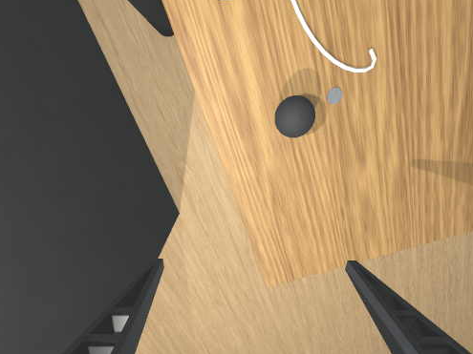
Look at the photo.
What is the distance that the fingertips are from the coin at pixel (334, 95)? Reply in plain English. 14.1 inches, roughly.
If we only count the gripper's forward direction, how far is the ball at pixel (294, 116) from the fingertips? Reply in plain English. 10.6 inches in the pointing direction.
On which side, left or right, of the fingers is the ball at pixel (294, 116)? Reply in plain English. Should be right.
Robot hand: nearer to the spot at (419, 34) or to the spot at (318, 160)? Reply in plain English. It's the spot at (318, 160).
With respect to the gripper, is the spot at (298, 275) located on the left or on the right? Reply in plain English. Easy: right.
